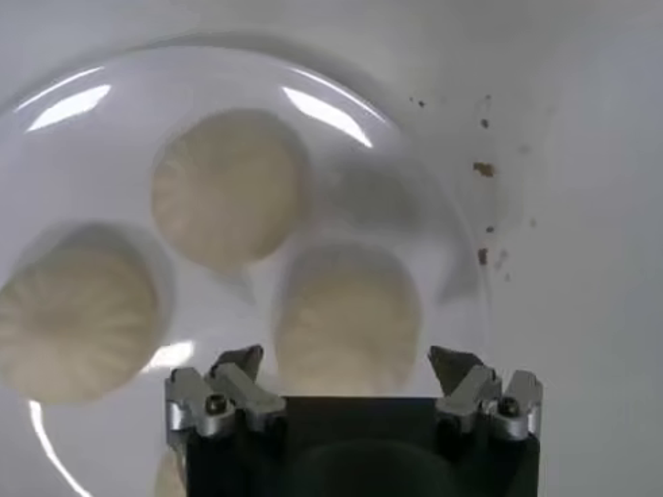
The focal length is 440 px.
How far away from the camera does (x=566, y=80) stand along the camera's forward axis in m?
0.284

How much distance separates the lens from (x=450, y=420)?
148 millimetres

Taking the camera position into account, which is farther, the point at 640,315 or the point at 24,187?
the point at 640,315

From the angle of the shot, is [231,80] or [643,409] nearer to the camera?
[231,80]

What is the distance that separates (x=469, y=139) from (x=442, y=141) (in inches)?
0.69

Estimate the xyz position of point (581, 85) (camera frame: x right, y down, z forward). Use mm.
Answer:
(161, -105, 285)

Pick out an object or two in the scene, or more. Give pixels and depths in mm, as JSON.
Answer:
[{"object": "back baozi", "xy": [346, 323], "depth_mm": 255}]

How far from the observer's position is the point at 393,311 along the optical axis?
0.259 meters

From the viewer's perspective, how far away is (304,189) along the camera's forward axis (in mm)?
252

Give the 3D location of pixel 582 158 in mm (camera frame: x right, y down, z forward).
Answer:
(161, -58, 285)

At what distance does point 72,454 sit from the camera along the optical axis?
0.243 meters

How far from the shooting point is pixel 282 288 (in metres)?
0.257

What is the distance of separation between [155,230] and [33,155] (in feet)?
0.236

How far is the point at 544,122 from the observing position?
0.282 metres

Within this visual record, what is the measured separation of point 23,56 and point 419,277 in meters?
0.258

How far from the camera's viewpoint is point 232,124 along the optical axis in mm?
242

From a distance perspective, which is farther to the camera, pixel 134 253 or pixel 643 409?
pixel 643 409

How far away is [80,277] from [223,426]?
15.2 cm
